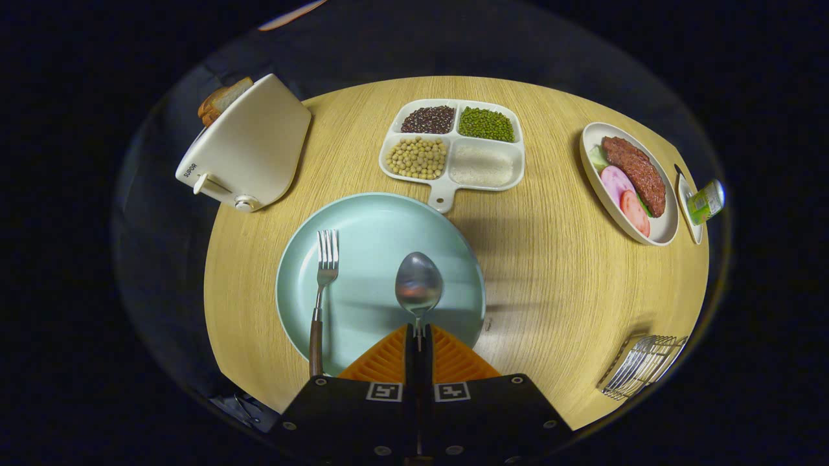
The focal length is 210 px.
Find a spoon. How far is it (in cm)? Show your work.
Location: (424, 274)
Endpoints: (395, 292), (434, 307)
Apparent size = √((434 − 395)² + (307 − 292)²) = 42 px
Actual size ≈ 3.6 cm
Depth = focal length × actual size ÷ apparent size = 210 × 3.6 ÷ 42 = 18.0 cm
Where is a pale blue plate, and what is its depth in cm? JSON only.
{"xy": [390, 227], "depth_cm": 20.6}
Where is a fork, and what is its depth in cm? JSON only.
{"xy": [326, 237], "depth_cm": 21.2}
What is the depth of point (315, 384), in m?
0.058
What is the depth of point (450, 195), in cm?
19.3
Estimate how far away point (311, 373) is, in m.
0.143
